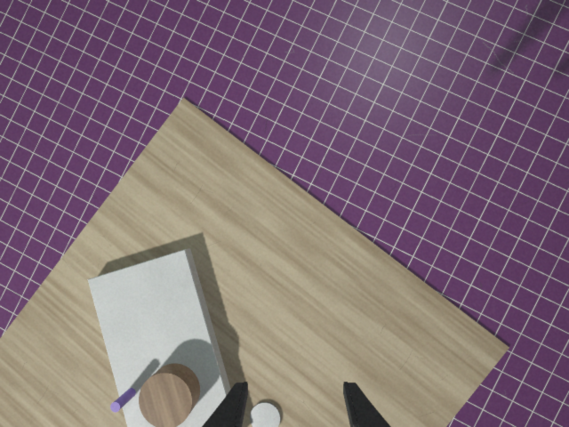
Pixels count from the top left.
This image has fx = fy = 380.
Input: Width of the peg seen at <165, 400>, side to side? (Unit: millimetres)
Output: Approximately 33 mm
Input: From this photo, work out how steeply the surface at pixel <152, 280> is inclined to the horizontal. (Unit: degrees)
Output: Approximately 0°
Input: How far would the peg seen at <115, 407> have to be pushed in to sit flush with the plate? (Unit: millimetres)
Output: Approximately 20 mm
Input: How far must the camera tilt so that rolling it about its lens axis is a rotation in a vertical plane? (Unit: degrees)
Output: Approximately 85°
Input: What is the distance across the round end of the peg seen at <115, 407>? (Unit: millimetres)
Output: Approximately 6 mm
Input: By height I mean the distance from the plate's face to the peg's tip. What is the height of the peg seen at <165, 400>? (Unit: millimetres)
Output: Approximately 16 mm
